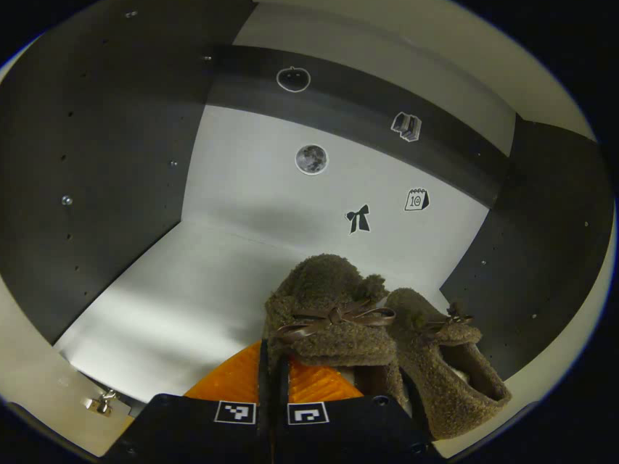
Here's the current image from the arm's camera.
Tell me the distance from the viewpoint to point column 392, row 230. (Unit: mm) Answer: Estimated at 377 mm.
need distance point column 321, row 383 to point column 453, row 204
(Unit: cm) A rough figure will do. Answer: They're about 39 cm apart.
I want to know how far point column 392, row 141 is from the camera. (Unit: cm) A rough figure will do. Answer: Point column 392, row 141 sits about 30 cm away.
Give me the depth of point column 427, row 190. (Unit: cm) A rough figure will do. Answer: I'd estimate 34 cm.
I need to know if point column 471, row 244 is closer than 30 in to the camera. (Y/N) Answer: Y
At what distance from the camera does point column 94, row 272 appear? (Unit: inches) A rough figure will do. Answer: 6 in from the camera.
